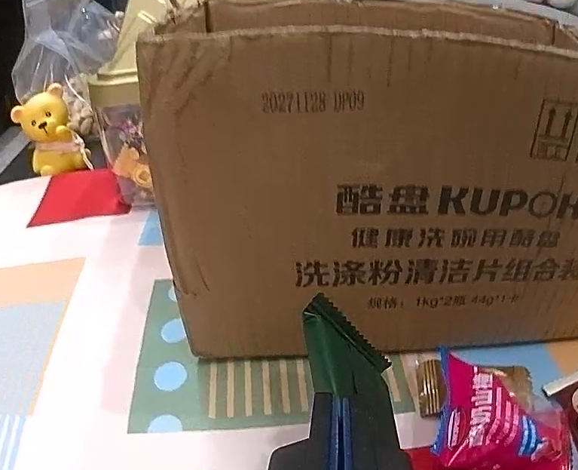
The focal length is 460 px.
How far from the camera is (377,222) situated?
171 mm

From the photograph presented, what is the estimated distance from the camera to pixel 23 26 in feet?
5.184

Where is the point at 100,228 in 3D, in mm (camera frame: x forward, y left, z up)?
(334, 144, 8)

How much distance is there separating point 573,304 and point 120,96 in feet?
0.988

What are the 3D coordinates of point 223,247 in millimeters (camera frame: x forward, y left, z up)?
(179, 25, -4)

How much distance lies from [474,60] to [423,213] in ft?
0.201

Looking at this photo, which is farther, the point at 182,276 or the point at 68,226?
the point at 68,226

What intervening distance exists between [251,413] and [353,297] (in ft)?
0.232

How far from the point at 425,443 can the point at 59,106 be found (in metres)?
0.409

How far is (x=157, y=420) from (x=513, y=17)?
31.0 cm

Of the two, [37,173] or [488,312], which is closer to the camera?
[488,312]

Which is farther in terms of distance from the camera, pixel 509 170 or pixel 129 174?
pixel 129 174

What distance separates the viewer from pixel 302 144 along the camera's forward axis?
0.501 ft

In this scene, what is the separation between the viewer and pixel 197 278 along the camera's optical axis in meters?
0.188

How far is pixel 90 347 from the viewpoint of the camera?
238mm

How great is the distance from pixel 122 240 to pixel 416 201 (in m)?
0.225

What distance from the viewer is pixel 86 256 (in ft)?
1.004

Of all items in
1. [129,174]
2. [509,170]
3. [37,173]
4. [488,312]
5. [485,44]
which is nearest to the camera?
[485,44]

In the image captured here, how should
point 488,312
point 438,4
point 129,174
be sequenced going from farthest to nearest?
point 129,174
point 438,4
point 488,312

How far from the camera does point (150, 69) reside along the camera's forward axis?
0.452 feet

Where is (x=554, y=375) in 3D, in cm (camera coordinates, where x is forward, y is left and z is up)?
(20.4, -13.7, -7.0)

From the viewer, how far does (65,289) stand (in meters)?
0.278

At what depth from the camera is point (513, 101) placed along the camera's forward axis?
0.140 m
